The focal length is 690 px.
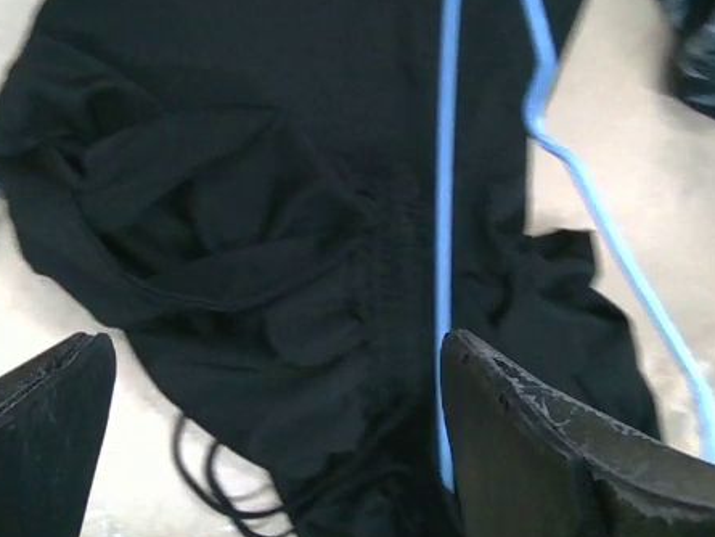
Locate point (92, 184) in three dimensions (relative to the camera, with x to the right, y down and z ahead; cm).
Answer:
(-9.3, -3.0, 23.4)

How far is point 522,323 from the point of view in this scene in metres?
0.353

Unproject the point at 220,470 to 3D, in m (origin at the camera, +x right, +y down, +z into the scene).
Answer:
(-0.065, 0.094, 0.326)

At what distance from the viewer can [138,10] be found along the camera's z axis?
10.72 inches

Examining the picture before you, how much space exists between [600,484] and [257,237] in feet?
0.770

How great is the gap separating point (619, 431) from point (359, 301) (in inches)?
8.90

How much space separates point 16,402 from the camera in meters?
0.097

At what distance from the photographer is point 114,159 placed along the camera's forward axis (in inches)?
9.32

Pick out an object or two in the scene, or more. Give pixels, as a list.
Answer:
- hanger [445,159]

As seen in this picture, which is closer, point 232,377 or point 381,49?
point 232,377

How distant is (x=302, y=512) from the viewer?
1.120ft

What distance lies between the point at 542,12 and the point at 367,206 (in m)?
0.146

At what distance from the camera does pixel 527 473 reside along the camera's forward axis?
94mm

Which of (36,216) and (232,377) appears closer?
(36,216)

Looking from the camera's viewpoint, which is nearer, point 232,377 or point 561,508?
point 561,508

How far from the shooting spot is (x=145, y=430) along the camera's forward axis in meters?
0.306

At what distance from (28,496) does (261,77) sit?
23.3 cm

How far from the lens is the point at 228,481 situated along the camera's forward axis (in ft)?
1.078
